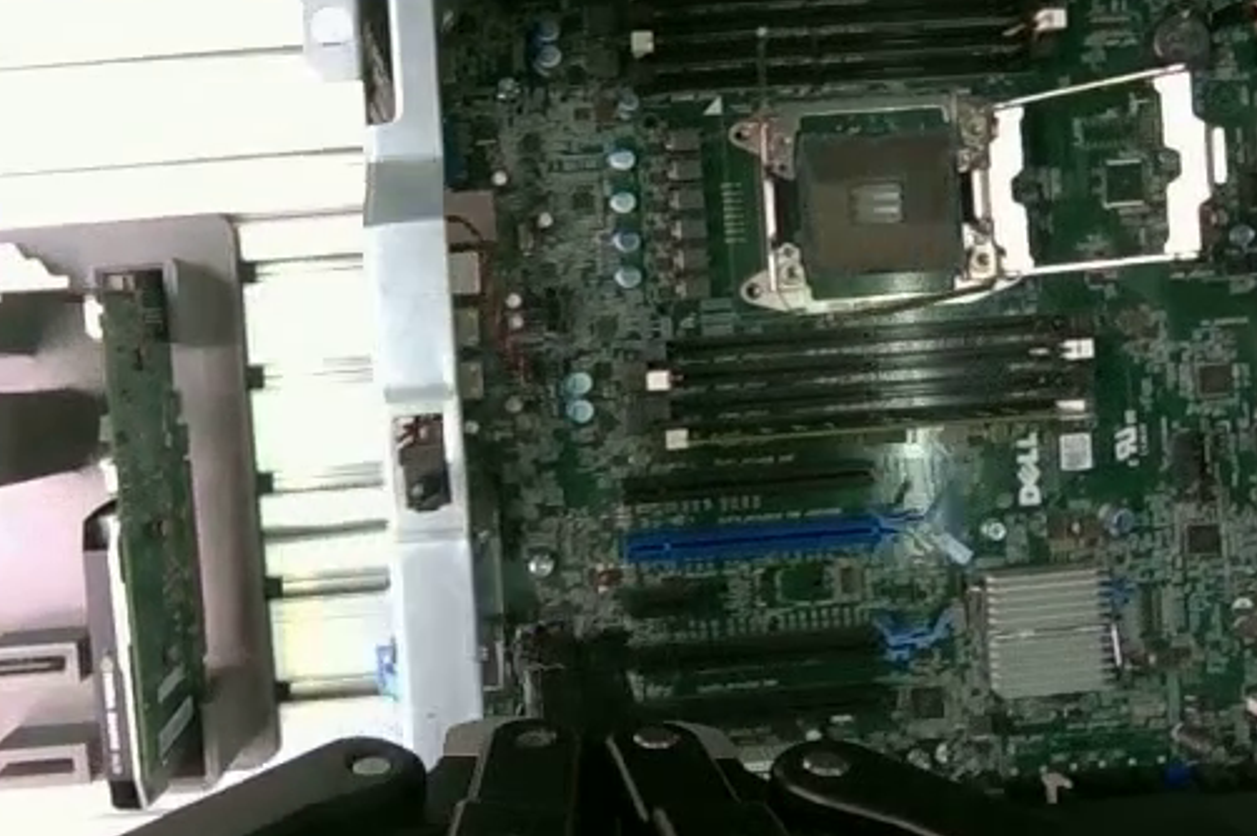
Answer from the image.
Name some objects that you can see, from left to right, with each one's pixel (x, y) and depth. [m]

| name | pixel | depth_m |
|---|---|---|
| green circuit board card | [146, 606] | 0.299 |
| blue plastic part | [667, 546] | 0.345 |
| blue plastic part | [902, 644] | 0.347 |

